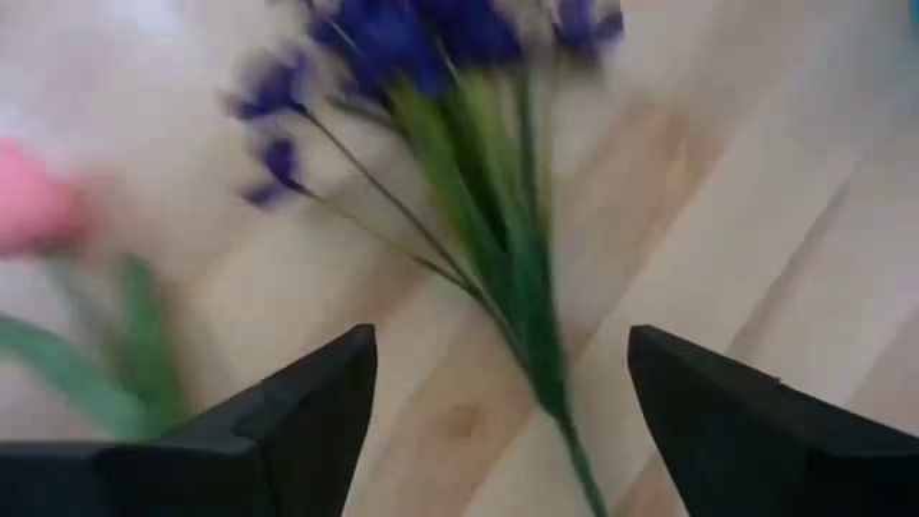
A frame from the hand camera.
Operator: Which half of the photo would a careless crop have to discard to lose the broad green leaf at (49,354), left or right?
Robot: left
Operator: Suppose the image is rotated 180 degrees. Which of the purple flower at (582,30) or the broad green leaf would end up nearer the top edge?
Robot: the broad green leaf
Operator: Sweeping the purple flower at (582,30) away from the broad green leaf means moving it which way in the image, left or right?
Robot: right
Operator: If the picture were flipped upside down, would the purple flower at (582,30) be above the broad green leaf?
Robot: no
